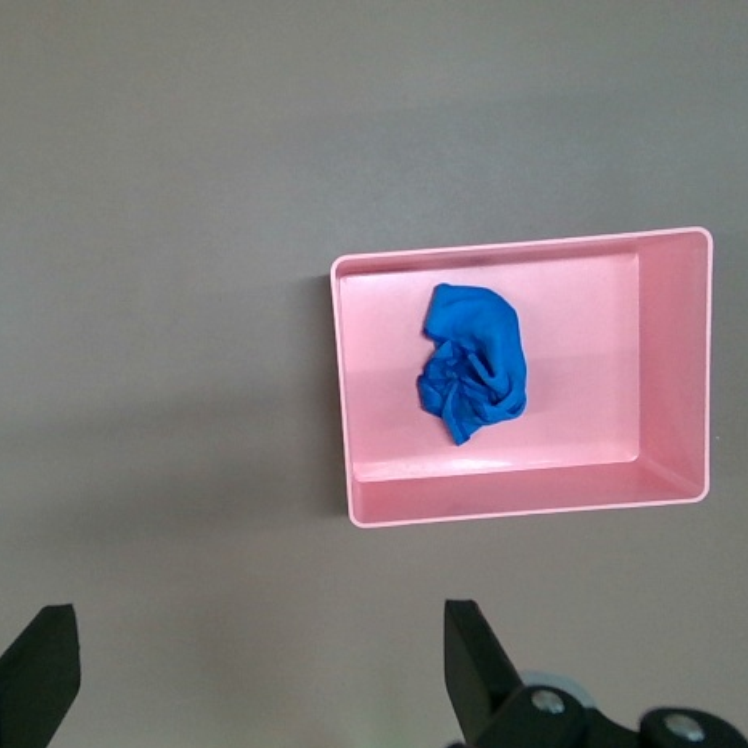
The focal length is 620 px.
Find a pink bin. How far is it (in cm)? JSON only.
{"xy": [613, 308], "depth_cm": 61.4}
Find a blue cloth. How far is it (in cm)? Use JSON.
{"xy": [471, 384], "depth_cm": 59.6}
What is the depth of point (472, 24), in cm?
57.3
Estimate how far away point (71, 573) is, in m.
0.673
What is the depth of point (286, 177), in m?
0.600
